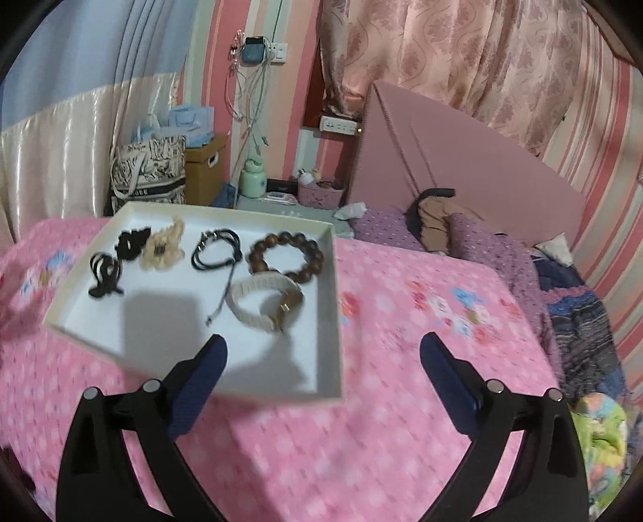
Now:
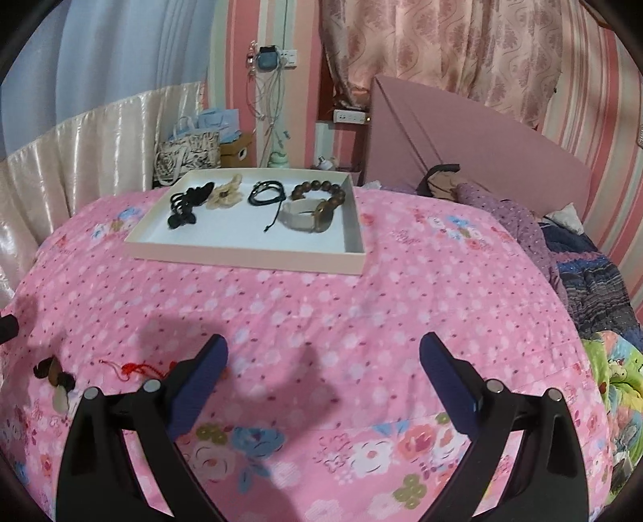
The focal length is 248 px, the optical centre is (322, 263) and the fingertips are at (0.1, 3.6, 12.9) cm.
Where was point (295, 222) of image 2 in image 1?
[249, 321]
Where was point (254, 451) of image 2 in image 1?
out of view
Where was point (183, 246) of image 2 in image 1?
[99, 348]
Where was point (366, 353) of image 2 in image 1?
[334, 521]
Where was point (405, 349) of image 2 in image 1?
[382, 514]
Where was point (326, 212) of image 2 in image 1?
[292, 306]
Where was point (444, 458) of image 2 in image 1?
out of view
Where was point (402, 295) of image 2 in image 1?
[387, 440]
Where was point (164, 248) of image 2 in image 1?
[81, 344]
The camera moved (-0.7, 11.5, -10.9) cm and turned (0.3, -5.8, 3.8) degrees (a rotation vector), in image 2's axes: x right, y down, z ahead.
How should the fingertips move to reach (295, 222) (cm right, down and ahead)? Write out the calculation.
Match in image 1: (249, 321)
Lens distortion: small
Corrected for the turn = (249, 321) rotated by (-0.3, 5.8, -3.8) degrees = (279, 325)
Parallax in y = 325 - 222 = 103 px
Pixels from centre = 325 - 263 = 62 px
Depth = (focal length * move down - pixels from centre * move ahead) / parallax = (248 * 11.5 - 62 * (-10.9)) / 103 = (2852 - (-675.8)) / 103 = 3527.8 / 103 = 34.3 cm
Right of the camera = (x - centre x) * depth / focal length = (295 - 322) * 34.3 / 248 = -3.7 cm
Down from the camera = (y - centre y) * depth / focal length = (222 - 263) * 34.3 / 248 = -5.7 cm
From the fingertips = (right, down, depth) - fingertips = (-3.7, -5.7, 34.3) - (0.1, 3.6, 12.9) = (-3.8, -9.3, 21.4) cm
Between the fingers? no
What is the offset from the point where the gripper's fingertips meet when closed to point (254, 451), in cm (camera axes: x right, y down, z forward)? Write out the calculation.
Match in image 1: out of view, so can't triangulate
Depth: about 14.3 cm
Right of the camera: about -5.2 cm
Down from the camera: about 14.3 cm
From the fingertips = (right, down, depth) - fingertips = (-5.2, 14.3, 14.3) - (0.1, 3.6, 12.9) = (-5.3, 10.7, 1.4) cm
Between the fingers? no
